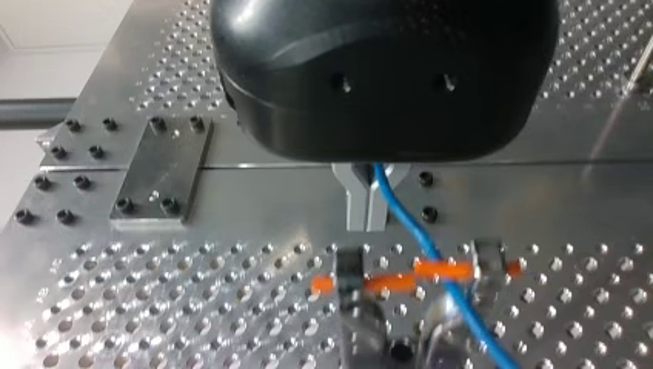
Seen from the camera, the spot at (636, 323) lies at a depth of 24.8 cm.
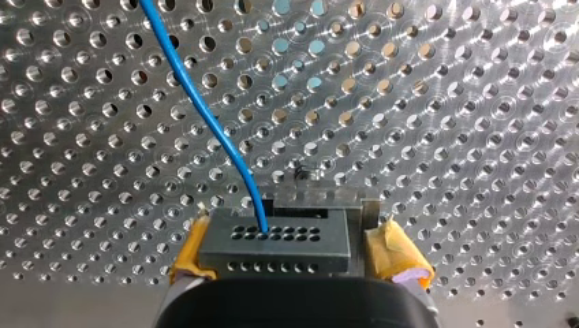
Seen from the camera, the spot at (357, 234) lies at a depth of 12.8 cm.
